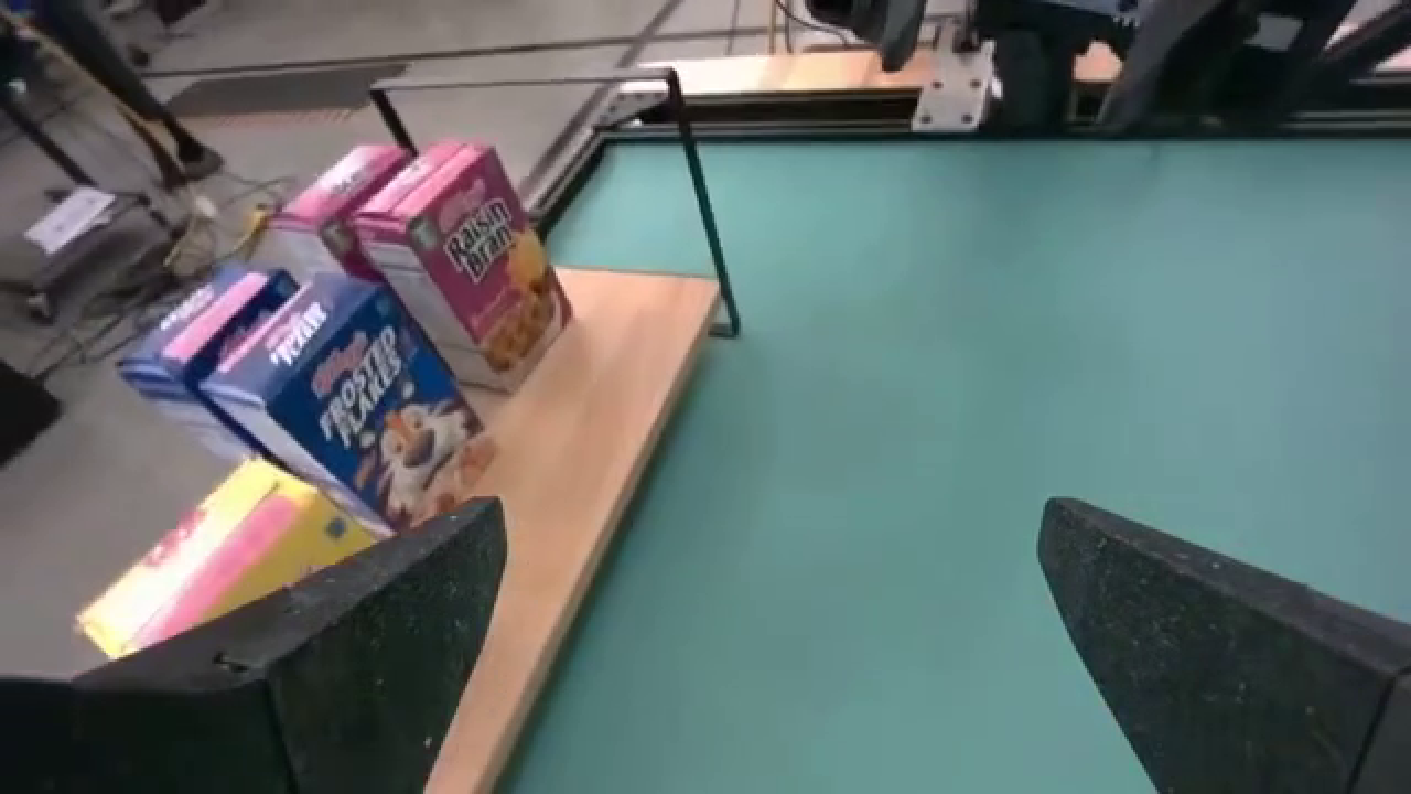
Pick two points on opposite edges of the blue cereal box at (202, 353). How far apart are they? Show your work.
Actual span ~ 7.4 cm
Opposite edges: (189, 428), (217, 269)
Apparent span = sqrt((217 - 189)**2 + (428 - 269)**2) = 161 px
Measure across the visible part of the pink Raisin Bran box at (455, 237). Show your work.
Actual span ~ 12.5 cm
Opposite edges: (406, 170), (543, 354)
Apparent span = sqrt((543 - 406)**2 + (354 - 170)**2) = 229 px
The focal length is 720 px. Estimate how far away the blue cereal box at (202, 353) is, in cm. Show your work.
Distance = focal length * actual span / apparent span = 720 * 7.4 / 161 = 33.1 cm
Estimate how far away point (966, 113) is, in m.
0.548
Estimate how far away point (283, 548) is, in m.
0.222
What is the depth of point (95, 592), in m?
1.653
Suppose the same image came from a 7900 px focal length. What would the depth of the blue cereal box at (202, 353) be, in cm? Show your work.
Distance = focal length * actual span / apparent span = 7900 * 7.4 / 161 = 363.1 cm
